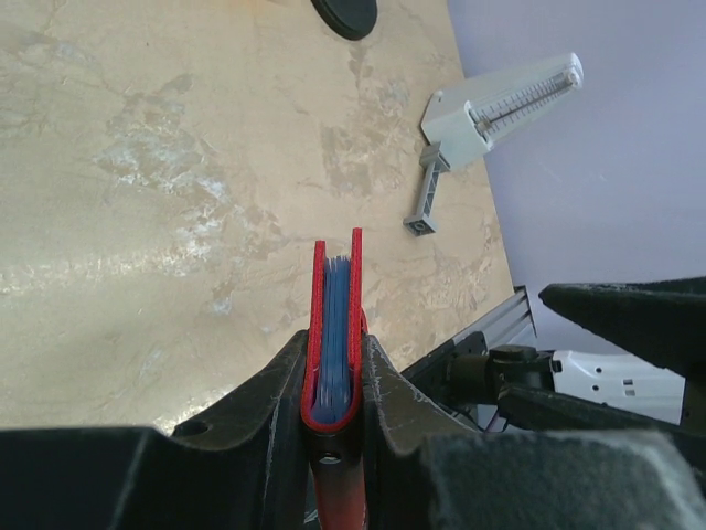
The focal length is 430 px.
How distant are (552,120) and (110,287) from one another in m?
0.67

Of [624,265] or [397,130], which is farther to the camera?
[624,265]

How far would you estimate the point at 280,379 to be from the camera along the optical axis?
9.8cm

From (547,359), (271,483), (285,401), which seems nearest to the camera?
(271,483)

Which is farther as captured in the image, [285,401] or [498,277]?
[498,277]

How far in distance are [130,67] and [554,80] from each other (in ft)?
1.55

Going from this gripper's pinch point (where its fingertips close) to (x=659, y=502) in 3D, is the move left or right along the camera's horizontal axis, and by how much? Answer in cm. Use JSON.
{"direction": "right", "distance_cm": 2.9}

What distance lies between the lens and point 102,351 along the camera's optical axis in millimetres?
289

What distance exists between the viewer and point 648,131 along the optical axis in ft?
2.00

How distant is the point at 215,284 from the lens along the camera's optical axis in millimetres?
356

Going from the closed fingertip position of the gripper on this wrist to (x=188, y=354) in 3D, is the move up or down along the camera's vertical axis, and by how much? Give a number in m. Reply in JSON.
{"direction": "down", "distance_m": 0.042}

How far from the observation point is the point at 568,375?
445mm

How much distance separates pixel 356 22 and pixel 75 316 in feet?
1.46

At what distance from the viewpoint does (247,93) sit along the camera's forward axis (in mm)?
406

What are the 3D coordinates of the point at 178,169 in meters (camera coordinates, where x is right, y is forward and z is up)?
(-0.147, 0.346, 0.080)

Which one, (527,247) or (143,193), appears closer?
(143,193)

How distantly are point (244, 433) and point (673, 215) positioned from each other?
73.3 cm

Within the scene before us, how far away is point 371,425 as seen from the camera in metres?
0.07

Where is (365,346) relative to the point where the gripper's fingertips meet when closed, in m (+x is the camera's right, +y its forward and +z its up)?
(0.010, -0.023, 0.002)

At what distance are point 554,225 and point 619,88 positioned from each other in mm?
223

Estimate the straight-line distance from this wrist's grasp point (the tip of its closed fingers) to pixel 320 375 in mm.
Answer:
36

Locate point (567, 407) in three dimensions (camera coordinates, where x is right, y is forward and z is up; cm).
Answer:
(7.7, 15.9, -5.2)

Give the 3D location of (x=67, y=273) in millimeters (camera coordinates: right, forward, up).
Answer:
(-193, 281, -3)

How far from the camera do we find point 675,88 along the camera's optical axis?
1.902ft

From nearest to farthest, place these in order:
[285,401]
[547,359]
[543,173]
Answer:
[285,401] → [547,359] → [543,173]

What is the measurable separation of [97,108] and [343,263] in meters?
0.27

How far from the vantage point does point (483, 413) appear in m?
0.57
